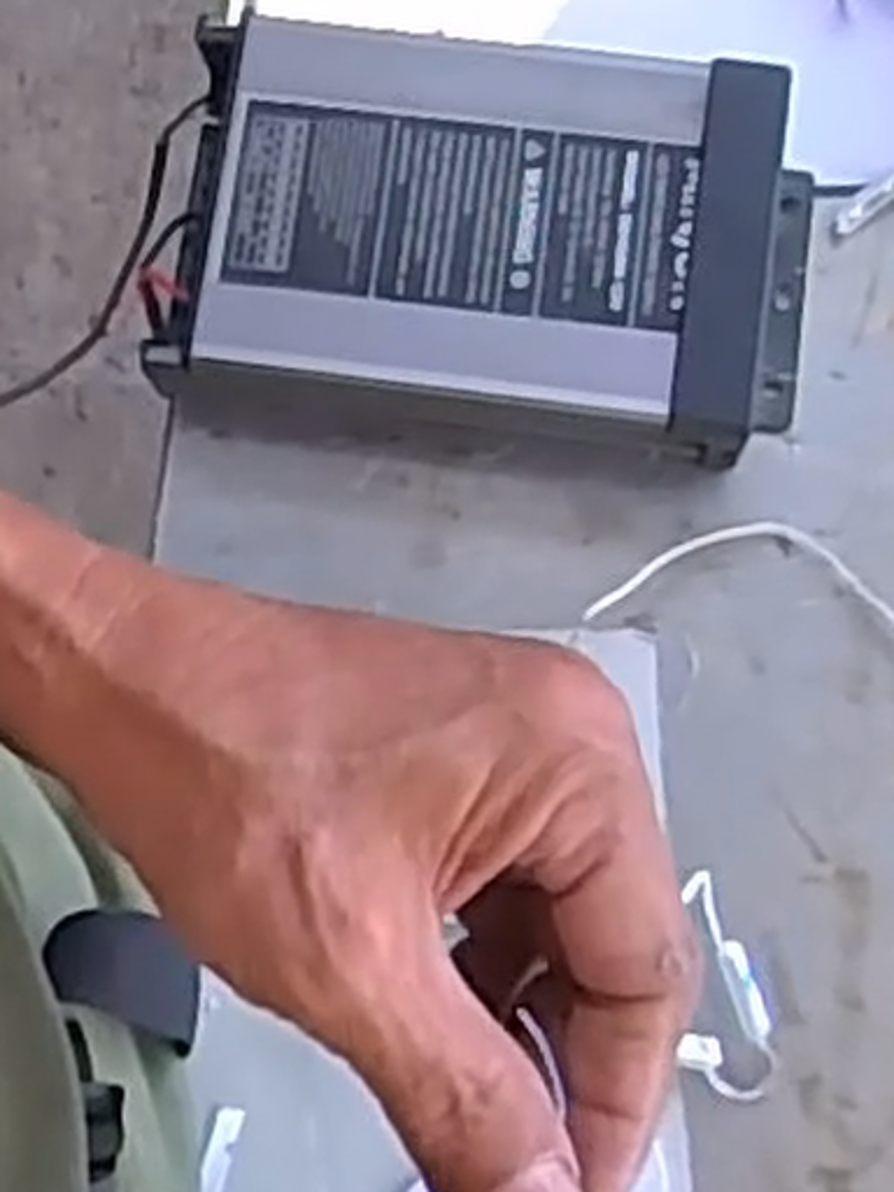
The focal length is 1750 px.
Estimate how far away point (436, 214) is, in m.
0.50
